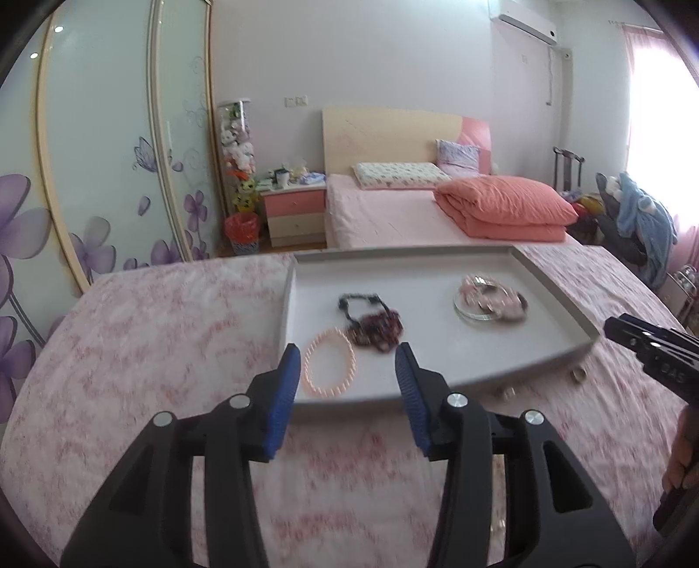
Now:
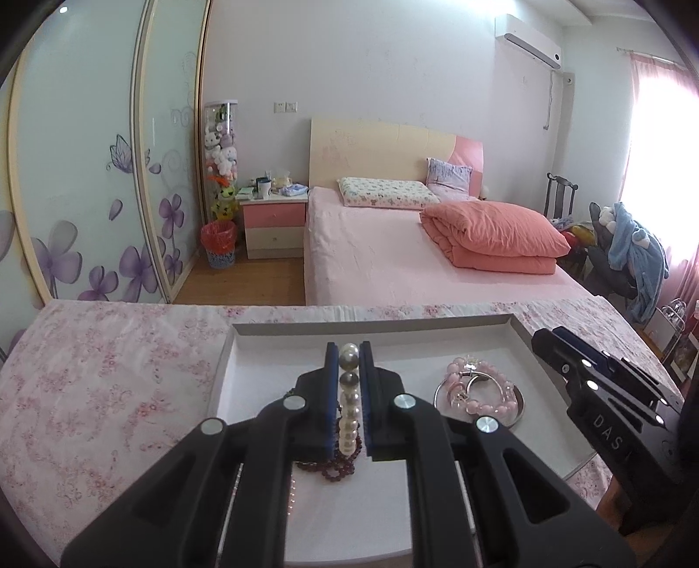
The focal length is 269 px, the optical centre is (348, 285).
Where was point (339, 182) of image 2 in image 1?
[354, 168]
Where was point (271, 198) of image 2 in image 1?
[290, 187]
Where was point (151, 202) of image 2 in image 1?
[176, 198]
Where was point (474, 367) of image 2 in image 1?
[484, 281]
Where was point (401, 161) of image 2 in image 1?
[411, 144]
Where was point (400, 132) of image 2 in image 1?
[408, 117]
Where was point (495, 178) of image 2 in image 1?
[503, 156]
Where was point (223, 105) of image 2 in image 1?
[236, 104]
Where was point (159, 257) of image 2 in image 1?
[187, 249]
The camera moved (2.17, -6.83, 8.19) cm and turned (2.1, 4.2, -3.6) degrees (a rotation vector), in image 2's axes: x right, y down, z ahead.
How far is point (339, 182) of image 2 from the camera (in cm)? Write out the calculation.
In image 1: (354, 168)
Lens distortion: too large to triangulate
Depth ≈ 184.6 cm
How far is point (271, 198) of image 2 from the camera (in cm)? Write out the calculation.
In image 1: (290, 187)
Lens distortion: small
Without the rotation = (290, 187) rotated by (-2.1, -4.2, 3.6) degrees = (276, 192)
Parallax in y = 192 - 198 = -6 px, too small to triangulate
Depth ≈ 169.3 cm
